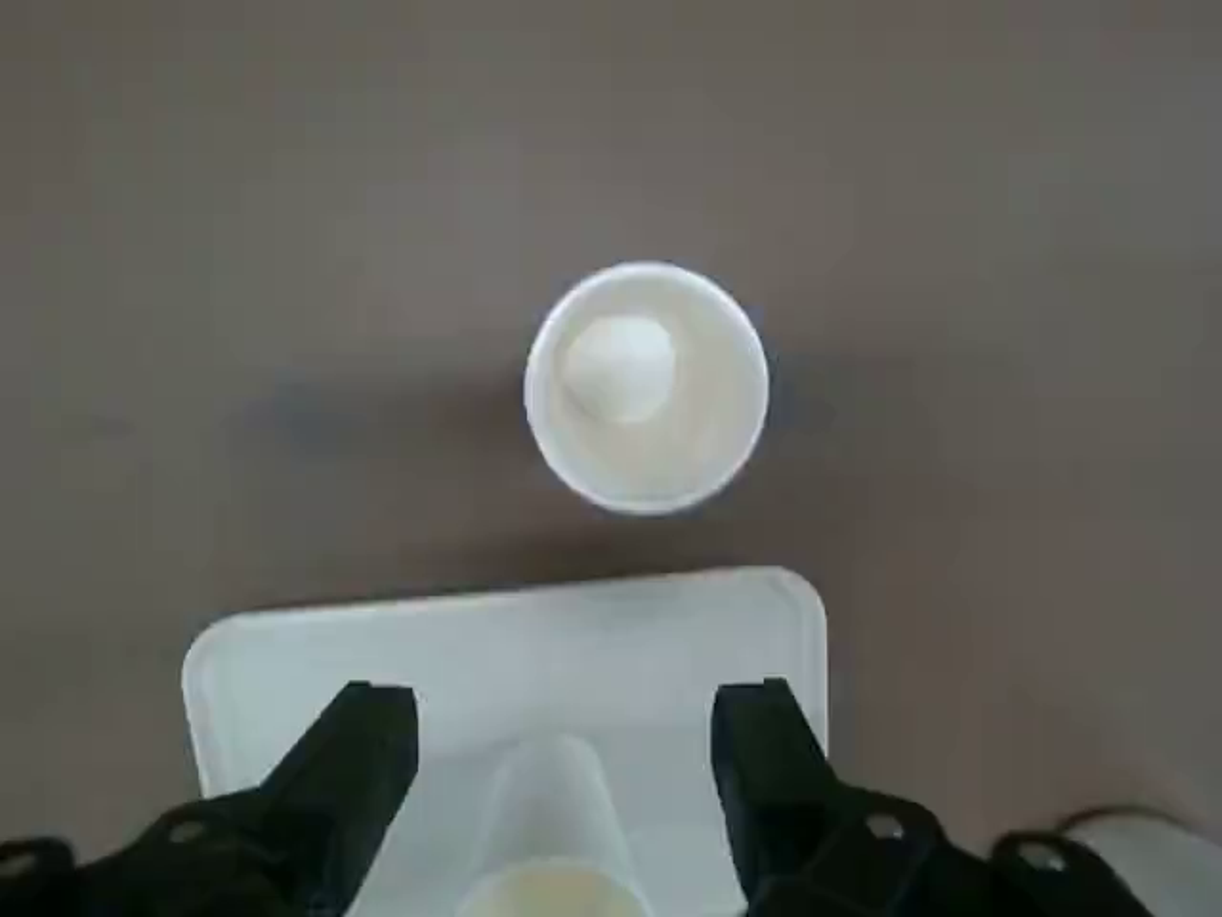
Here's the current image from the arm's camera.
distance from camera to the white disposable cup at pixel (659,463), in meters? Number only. 0.276
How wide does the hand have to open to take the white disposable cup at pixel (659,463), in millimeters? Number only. 77
